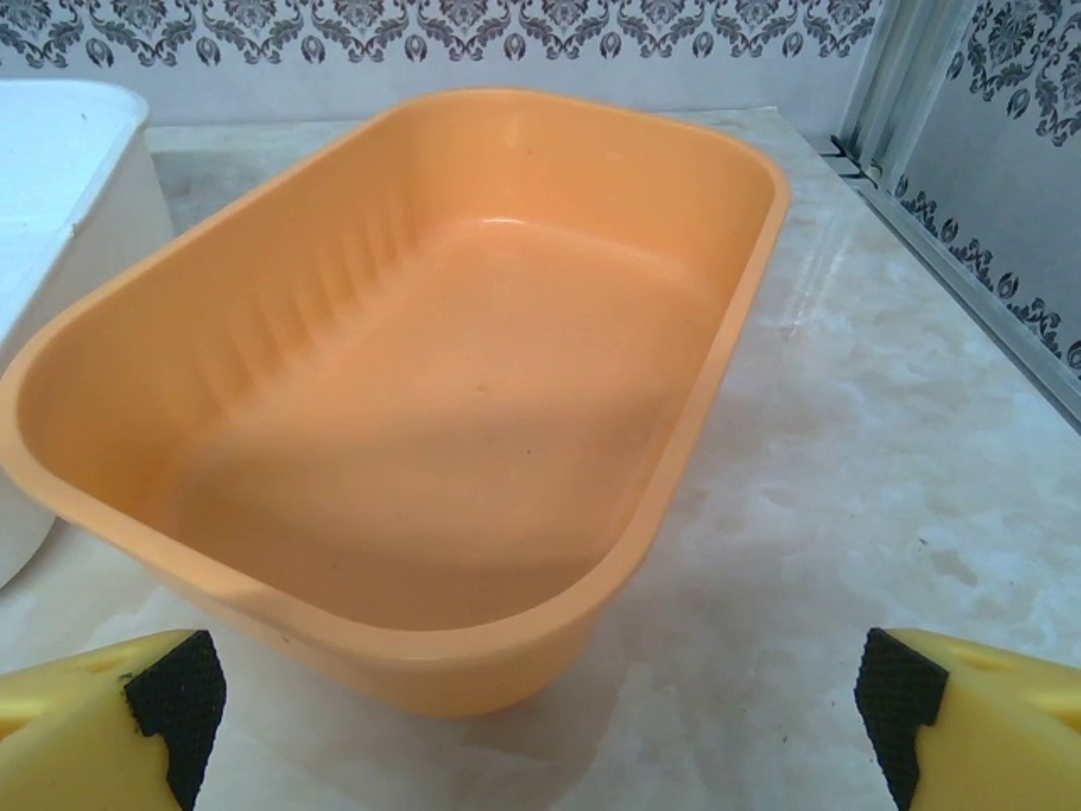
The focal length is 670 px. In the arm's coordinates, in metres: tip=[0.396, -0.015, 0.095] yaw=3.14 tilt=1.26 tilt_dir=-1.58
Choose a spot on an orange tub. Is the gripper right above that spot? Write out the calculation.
Orange tub: at (424, 408)
Where the gripper would land: below the picture
Offset right in the picture ≈ -0.040 m
Offset up in the picture ≈ 0.132 m
Picture right, in the arm's axes = (cos(yaw), sin(yaw)) = (cos(3.14), sin(3.14)) = (-1.000, 0.002)
Picture up, in the arm's axes = (-sin(yaw), cos(yaw)) = (-0.002, -1.000)
Move = offset right · picture right + offset up · picture up = -0.040 · (-1.000, 0.002) + 0.132 · (-0.002, -1.000) = (0.040, -0.132) m
Target = tip + move = (0.396, -0.015) + (0.040, -0.132) = (0.436, -0.147) m
Distance to move = √(0.040² + (-0.132)²) = 0.138 m
Lined up (within 0.02 m)? 0.138 ≥ 0.02, so no
